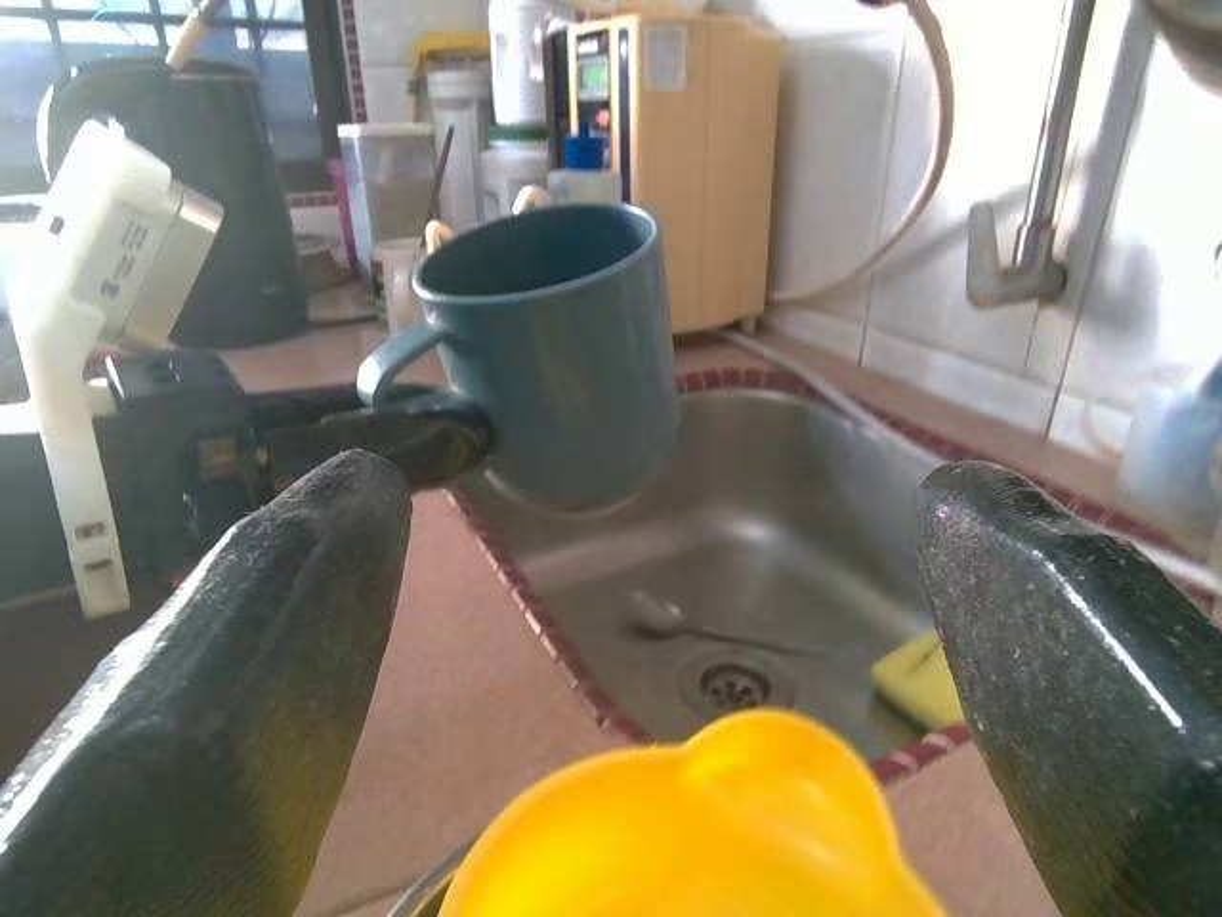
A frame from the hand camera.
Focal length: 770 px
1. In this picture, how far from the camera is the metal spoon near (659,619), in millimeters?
Estimated at 614 millimeters.
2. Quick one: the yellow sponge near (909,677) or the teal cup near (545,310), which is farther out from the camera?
The farther one is the yellow sponge.
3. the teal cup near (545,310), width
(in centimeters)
I'd say 10.1 centimeters.
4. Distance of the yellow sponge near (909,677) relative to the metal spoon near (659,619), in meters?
I'd say 0.191 meters.
